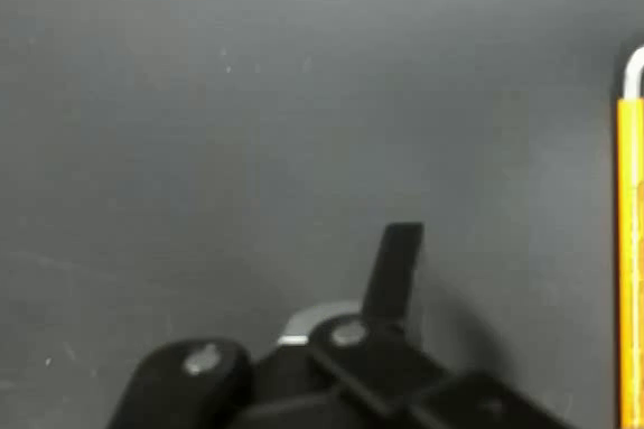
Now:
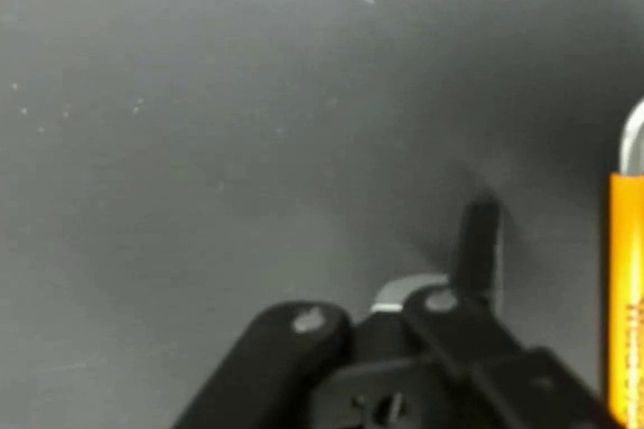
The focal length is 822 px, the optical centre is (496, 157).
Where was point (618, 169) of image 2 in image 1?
[622, 95]
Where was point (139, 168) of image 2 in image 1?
[304, 108]
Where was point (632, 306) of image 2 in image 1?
[634, 190]
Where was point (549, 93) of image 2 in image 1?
[576, 50]
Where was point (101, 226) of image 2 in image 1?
[276, 150]
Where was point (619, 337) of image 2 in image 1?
[626, 213]
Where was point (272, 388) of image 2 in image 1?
on the gripper
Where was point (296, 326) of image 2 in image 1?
on the gripper
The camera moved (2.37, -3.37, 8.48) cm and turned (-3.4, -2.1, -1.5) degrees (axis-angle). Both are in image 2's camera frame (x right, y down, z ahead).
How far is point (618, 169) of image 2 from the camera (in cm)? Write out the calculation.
Match in image 1: (622, 95)
Lens distortion: small
Corrected for the turn = (622, 95) rotated by (3.4, 2.1, 1.5) degrees = (656, 49)
Disparity in y = 49 - 169 = -120 px
Pixels from centre = 49 - 157 = -108 px
Depth = (focal length * move down - pixels from centre * move ahead) / disparity = (822 * (-3.37) - (-108) * 8.48) / (-120) = (-2770.14 - (-915.84)) / (-120) = -1854.3 / (-120) = 15.5 cm
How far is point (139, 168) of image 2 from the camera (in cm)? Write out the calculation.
Match in image 1: (304, 108)
Lens distortion: small
Corrected for the turn = (304, 108) rotated by (3.4, 2.1, 1.5) degrees = (337, 55)
Disparity in x = 337 - 139 = 198 px
Pixels from centre = 337 - 496 = -159 px
Depth = (focal length * move right - pixels from centre * move ahead) / disparity = (822 * 2.37 - (-159) * 8.48) / 198 = (1948.14 - (-1348.32)) / 198 = 3296.46 / 198 = 16.6 cm
